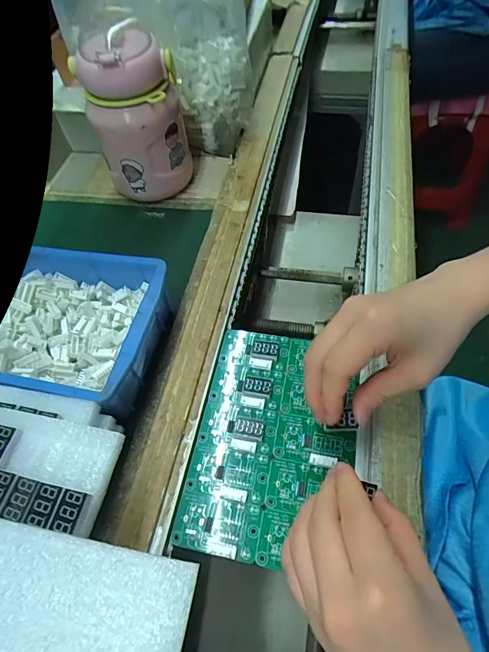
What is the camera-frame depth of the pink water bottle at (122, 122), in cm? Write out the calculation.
Edges: (106, 27), (169, 198)
Real size across the view: about 20.0 cm
Apparent size = sqrt((169 - 106)^2 + (198 - 27)^2) = 182 px
Focal length: about 380 px
Depth = focal length * real size / apparent size = 380 * 20.0 / 182 = 41.8 cm
